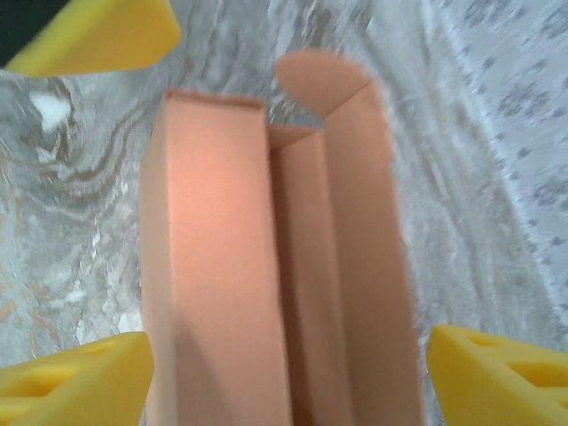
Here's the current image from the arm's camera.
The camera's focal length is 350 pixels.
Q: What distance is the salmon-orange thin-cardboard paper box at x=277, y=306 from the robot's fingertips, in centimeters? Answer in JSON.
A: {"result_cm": 4}
